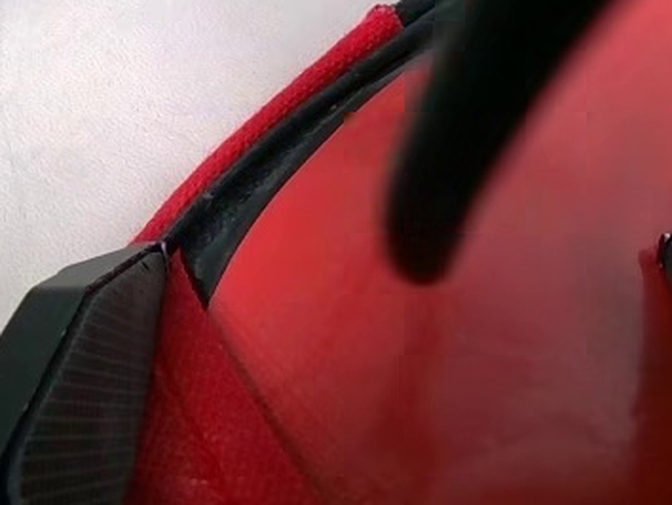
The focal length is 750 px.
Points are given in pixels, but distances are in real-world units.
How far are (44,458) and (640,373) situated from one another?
0.232 ft

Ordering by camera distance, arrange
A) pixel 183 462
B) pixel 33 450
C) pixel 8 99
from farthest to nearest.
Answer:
pixel 8 99 → pixel 183 462 → pixel 33 450

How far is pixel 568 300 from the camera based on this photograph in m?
0.098

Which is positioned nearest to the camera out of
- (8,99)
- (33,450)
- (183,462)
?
(33,450)

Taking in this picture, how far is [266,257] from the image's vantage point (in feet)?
0.329

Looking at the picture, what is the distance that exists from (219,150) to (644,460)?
68 millimetres

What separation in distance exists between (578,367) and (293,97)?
0.054 meters

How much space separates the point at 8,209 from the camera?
12.0cm

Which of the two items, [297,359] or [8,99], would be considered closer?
[297,359]

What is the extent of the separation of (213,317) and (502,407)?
1.50 inches

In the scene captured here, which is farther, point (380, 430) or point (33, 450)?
point (380, 430)

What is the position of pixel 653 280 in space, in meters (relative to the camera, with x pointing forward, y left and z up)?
(0.099, -0.042, -0.004)

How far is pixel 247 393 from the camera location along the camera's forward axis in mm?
91

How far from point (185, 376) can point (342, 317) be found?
0.069ft

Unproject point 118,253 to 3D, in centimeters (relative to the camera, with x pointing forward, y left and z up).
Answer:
(8.9, 2.6, 0.0)

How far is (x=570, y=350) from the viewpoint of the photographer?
0.317ft

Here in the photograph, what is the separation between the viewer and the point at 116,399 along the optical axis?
79 millimetres

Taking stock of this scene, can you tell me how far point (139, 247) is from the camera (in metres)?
0.092

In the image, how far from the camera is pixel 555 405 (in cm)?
9.4

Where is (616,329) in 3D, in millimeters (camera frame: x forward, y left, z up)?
(97, -36, -10)

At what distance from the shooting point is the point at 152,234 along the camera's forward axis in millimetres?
101

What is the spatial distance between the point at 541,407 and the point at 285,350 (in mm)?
33

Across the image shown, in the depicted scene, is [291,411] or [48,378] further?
[291,411]
